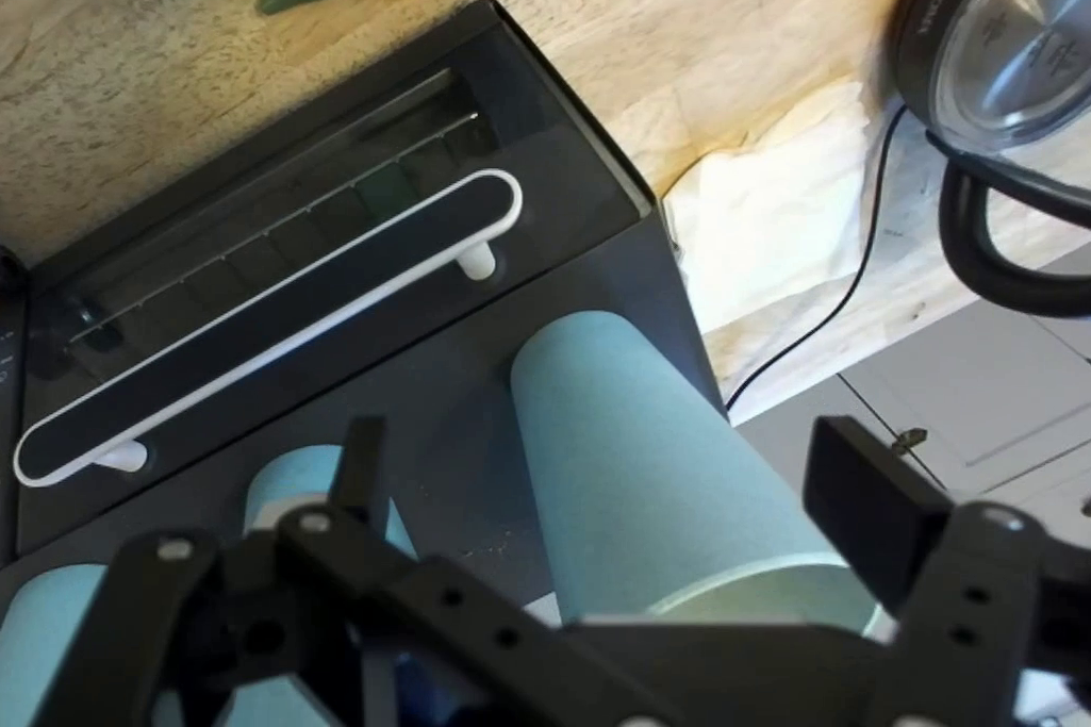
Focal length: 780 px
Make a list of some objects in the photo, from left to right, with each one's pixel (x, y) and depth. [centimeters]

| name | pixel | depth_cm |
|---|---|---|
| light blue cup | [648, 500] | 21.9 |
| white paper towel | [771, 219] | 55.6 |

